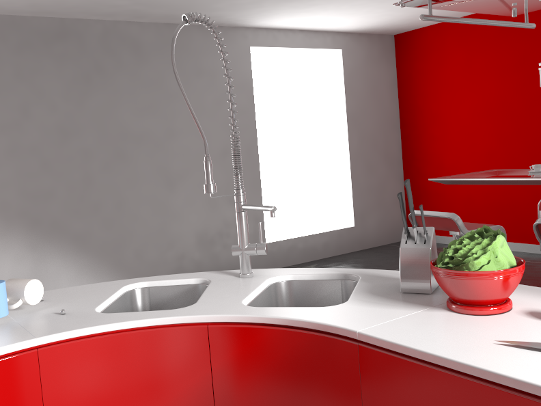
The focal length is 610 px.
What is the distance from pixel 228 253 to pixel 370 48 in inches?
122

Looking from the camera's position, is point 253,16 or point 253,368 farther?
point 253,16

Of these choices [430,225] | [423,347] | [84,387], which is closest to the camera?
[423,347]

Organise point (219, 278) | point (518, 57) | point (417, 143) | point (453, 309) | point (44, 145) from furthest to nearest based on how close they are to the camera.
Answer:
point (417, 143) → point (518, 57) → point (44, 145) → point (219, 278) → point (453, 309)

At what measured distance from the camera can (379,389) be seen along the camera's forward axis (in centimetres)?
141

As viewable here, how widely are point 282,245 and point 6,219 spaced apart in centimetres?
288

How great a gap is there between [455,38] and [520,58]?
0.85 metres

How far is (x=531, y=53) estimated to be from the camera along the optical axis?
6.16 meters

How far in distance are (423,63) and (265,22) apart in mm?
2214

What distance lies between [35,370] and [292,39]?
561 centimetres

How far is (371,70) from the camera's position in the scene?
7385 mm

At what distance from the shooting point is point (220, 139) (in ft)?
20.3

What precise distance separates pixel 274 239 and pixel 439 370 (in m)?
5.50

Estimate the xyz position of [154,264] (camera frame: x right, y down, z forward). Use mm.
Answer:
(-1109, 591, 5795)

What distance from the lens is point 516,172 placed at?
442 cm

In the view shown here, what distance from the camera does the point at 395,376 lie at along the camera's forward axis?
4.48 ft

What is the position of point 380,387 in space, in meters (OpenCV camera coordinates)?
(0.25, 0.42, 1.41)

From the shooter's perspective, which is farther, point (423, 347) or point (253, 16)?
point (253, 16)

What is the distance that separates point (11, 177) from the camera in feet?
16.5

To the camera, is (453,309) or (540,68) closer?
(453,309)

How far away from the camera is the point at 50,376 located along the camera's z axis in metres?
1.62

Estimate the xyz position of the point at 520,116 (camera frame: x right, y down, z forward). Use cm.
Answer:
(260, -90, 635)

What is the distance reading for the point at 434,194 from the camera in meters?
7.39
